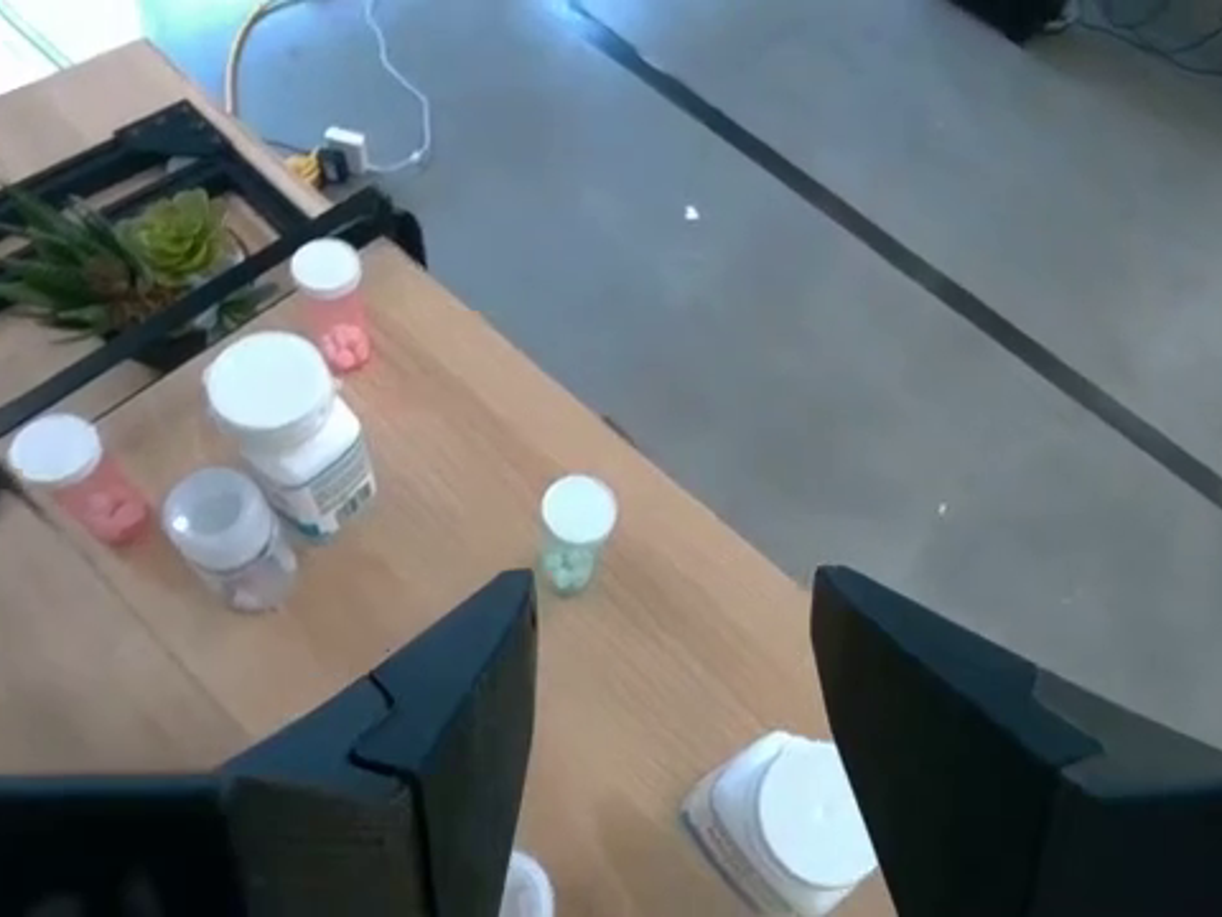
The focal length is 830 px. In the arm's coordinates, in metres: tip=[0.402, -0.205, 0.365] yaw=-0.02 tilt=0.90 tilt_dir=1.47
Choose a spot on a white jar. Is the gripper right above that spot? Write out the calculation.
White jar: pixel (291, 421)
Where the gripper would land: (577, 821)
Error right in the image ≈ -0.103 m
Error up in the image ≈ 0.109 m
Image right, in the arm's axes = (cos(yaw), sin(yaw)) = (cos(-0.02), sin(-0.02)) = (1.000, -0.020)
Image up, in the arm's axes = (-sin(yaw), cos(yaw)) = (0.020, 1.000)
Move = error right × image right + error up × image up = -0.103 × (1.000, -0.020) + 0.109 × (0.020, 1.000) = (-0.101, 0.111) m
Goal = tip + move = (0.402, -0.205) + (-0.101, 0.111) = (0.301, -0.094) m
Length of the move = √((-0.101)² + 0.111²) = 0.150 m
Lined up (within 0.02 m)? 0.150 ≥ 0.02, so no
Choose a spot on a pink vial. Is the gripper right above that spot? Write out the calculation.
Pink vial: pixel (59, 459)
Where the gripper would land: (577, 821)
Error right in the image ≈ -0.183 m
Error up in the image ≈ 0.101 m
Image right, in the arm's axes = (cos(yaw), sin(yaw)) = (cos(-0.02), sin(-0.02)) = (1.000, -0.020)
Image up, in the arm's axes = (-sin(yaw), cos(yaw)) = (0.020, 1.000)
Move = error right × image right + error up × image up = -0.183 × (1.000, -0.020) + 0.101 × (0.020, 1.000) = (-0.181, 0.105) m
Goal = tip + move = (0.402, -0.205) + (-0.181, 0.105) = (0.221, -0.100) m
Length of the move = √((-0.181)² + 0.105²) = 0.209 m
Lined up (within 0.02 m)? 0.209 ≥ 0.02, so no
